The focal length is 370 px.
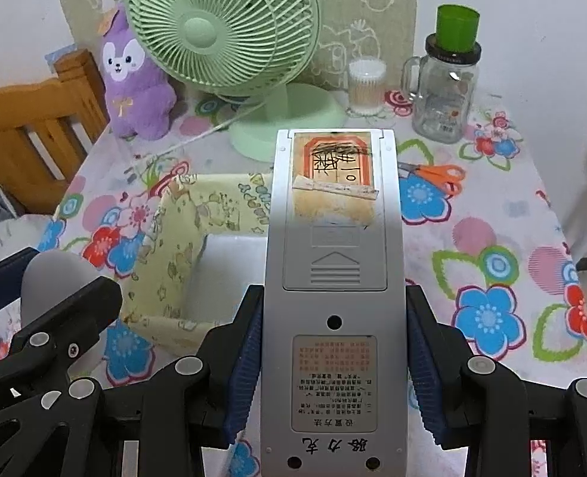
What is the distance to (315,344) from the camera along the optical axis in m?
0.105

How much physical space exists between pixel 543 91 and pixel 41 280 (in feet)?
2.397

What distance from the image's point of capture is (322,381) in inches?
3.99

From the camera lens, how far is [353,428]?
0.096 metres

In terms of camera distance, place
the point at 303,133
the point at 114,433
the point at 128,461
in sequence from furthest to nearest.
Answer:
the point at 128,461, the point at 303,133, the point at 114,433

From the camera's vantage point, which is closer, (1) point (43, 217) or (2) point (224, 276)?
(2) point (224, 276)

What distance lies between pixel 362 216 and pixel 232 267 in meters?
0.287

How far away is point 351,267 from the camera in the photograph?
11.1 centimetres

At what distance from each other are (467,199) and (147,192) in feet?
1.391

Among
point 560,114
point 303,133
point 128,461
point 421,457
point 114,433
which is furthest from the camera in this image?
point 560,114

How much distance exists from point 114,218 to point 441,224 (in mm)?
421

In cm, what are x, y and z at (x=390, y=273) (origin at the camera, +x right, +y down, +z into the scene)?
(2.9, 1.1, 10.9)

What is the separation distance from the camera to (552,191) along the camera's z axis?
711mm

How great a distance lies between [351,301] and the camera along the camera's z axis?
0.108 metres

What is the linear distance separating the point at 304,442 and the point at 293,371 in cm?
2.2

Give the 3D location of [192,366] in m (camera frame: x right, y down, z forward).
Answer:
(-0.024, 0.031, 0.082)

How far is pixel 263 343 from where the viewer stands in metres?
0.108

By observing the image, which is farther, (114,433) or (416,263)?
(416,263)

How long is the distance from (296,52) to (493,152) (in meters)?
0.309

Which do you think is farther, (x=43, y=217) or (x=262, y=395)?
(x=43, y=217)

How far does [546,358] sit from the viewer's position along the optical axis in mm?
283

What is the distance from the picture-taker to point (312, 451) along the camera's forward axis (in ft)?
0.313

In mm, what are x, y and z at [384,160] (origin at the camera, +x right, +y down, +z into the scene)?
(31, -27, 122)
